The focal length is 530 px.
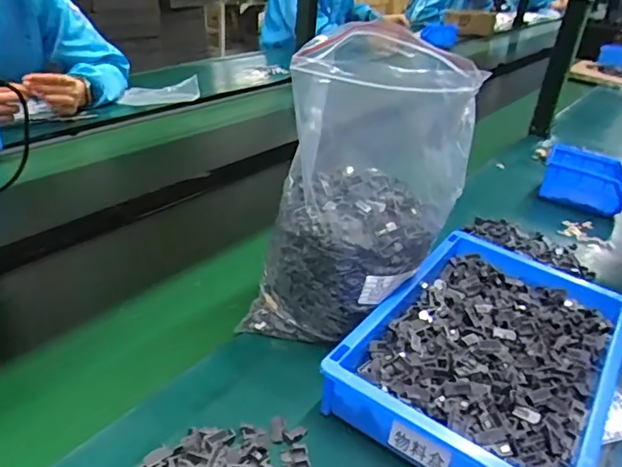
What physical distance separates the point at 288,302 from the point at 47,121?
2.689 ft

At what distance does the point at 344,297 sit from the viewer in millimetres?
499

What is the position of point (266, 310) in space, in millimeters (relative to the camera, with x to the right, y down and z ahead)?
(-47, 82, 562)

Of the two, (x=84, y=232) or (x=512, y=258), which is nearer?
(x=512, y=258)

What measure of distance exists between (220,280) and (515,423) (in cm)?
34.5

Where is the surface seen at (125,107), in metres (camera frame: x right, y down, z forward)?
(-0.442, -0.300, 1.265)

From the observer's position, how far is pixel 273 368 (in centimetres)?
53.1

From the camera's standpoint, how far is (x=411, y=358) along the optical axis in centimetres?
49.0

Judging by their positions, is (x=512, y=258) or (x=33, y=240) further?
(x=33, y=240)

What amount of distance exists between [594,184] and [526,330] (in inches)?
16.60

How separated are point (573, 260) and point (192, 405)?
571mm

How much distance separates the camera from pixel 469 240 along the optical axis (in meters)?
0.648

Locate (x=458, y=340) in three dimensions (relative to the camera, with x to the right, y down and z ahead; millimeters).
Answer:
(143, 104, 517)

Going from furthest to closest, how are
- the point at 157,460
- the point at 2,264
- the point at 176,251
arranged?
the point at 176,251
the point at 2,264
the point at 157,460

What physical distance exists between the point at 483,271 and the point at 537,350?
0.421 ft

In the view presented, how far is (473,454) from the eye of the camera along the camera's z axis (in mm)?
378

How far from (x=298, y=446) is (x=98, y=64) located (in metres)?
1.092

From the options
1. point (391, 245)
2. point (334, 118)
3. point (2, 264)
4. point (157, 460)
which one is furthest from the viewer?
point (2, 264)

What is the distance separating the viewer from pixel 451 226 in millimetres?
844

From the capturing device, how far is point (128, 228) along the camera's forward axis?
32.26 inches

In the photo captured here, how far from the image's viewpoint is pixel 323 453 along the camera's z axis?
1.440 ft

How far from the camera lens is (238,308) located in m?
0.609
